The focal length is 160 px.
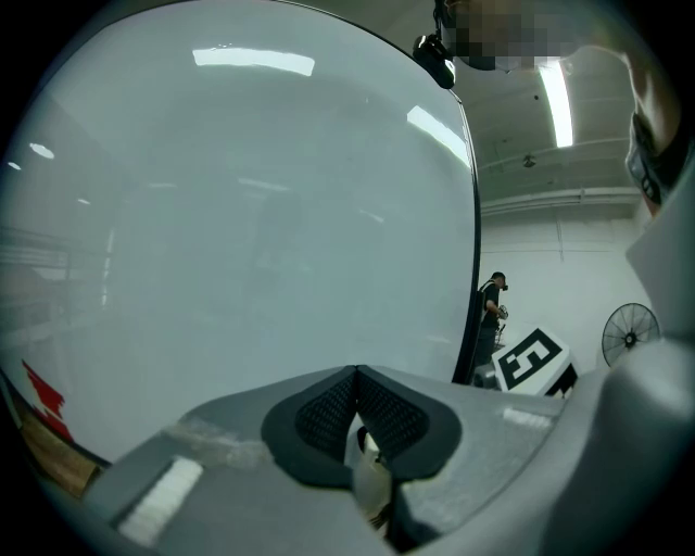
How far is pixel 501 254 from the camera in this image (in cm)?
196.7

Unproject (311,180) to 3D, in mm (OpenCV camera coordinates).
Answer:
(-33, -83, 123)

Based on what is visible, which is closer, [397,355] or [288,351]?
[288,351]

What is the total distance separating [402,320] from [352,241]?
104mm

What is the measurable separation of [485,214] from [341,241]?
3.095 meters

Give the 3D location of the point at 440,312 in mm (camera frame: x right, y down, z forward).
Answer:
(123, 45, 207)

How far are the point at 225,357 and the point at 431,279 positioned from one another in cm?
22.7

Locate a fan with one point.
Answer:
(630, 331)

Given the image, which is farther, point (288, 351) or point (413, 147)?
point (413, 147)

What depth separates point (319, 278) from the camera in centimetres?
13.3

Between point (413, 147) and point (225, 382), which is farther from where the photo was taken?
point (413, 147)

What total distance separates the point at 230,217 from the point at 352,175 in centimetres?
11.0

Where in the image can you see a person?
[491, 314]

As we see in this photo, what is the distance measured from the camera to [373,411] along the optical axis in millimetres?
78

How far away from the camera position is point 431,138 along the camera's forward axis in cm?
18.6

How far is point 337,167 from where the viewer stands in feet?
0.431

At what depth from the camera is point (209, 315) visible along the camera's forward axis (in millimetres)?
96

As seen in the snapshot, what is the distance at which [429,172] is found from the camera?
0.184m

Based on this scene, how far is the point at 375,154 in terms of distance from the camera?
148 millimetres
